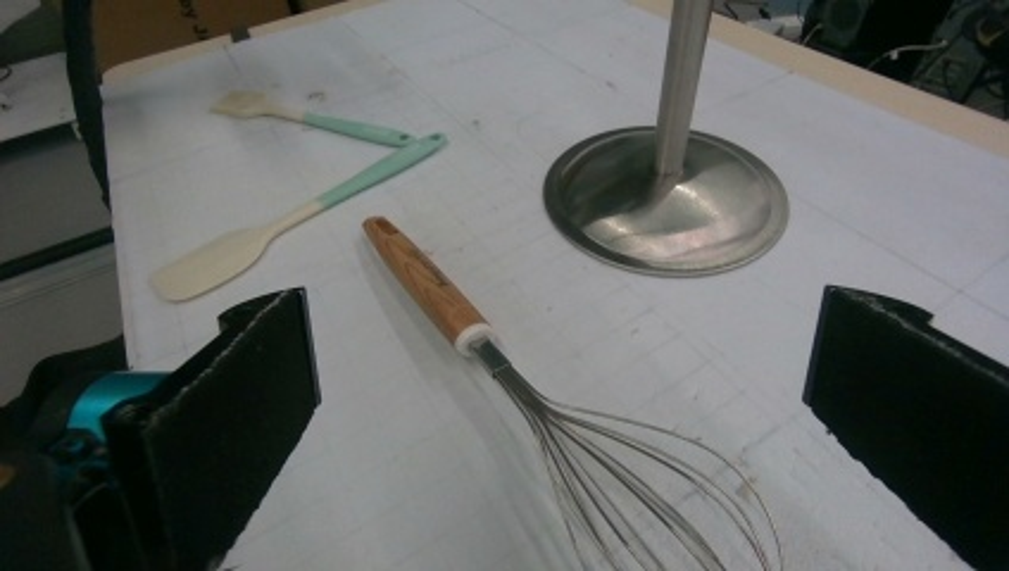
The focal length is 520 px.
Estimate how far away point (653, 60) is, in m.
0.45
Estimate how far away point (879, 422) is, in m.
0.08
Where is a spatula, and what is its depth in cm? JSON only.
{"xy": [215, 262], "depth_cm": 30.9}
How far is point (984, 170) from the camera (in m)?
0.32
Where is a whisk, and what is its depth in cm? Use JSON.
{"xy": [650, 505], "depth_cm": 19.8}
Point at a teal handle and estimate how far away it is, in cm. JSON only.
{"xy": [424, 146], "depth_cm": 37.4}
